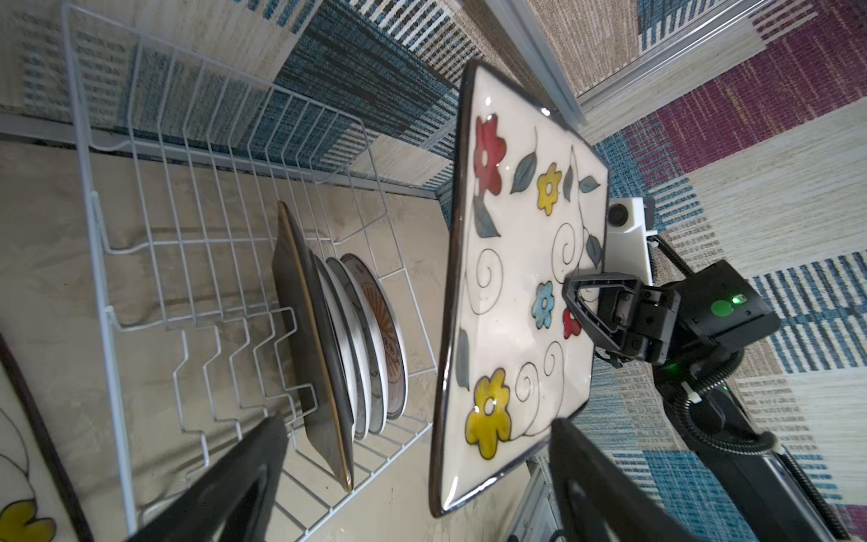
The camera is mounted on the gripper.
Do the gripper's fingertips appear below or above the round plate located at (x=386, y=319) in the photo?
The gripper's fingertips appear below the round plate located at (x=386, y=319) in the photo.
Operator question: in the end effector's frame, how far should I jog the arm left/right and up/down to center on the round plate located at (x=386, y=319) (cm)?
The sideways and vertical offset from the gripper's axis to the round plate located at (x=386, y=319) is 2.7 centimetres left and 9.5 centimetres down.
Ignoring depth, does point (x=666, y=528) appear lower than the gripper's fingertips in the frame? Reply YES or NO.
YES.
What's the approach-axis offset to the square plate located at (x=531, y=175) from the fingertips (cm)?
Roughly 13.8 centimetres.
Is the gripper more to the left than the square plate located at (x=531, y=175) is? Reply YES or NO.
YES
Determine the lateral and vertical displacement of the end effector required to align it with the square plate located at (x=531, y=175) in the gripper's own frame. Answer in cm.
It's 7.7 centimetres right and 4.6 centimetres up in the gripper's frame.
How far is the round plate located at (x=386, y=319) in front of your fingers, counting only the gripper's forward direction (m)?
The round plate located at (x=386, y=319): 0.186 metres.
